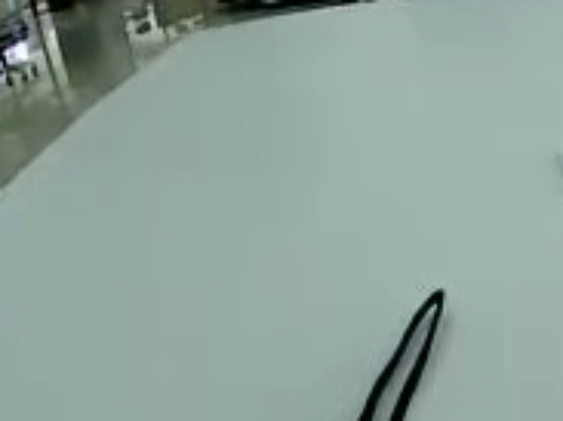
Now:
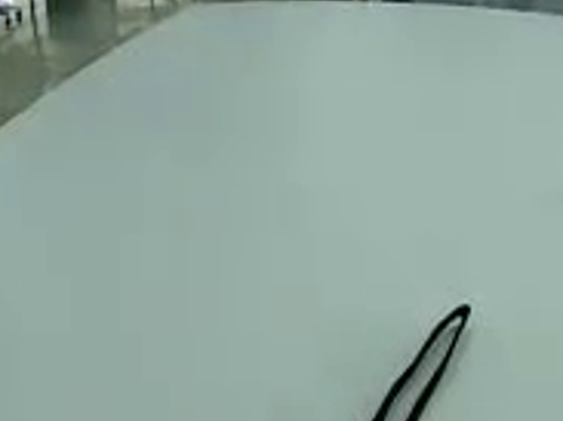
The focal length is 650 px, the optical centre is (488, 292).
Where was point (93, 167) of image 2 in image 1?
[95, 210]
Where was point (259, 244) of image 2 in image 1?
[251, 260]
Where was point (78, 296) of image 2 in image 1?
[83, 336]
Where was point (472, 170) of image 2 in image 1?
[460, 155]
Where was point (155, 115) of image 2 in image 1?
[152, 149]
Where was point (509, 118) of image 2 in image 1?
[499, 96]
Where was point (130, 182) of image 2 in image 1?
[130, 219]
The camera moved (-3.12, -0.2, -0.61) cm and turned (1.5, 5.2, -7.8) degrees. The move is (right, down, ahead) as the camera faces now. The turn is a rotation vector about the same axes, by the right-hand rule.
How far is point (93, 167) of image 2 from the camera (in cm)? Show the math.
Match in image 1: (95, 210)
Lens distortion: too large to triangulate
Depth ≈ 35.5 cm
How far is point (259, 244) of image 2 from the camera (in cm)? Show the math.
Match in image 1: (251, 260)
Lens distortion: too large to triangulate
Depth ≈ 30.2 cm
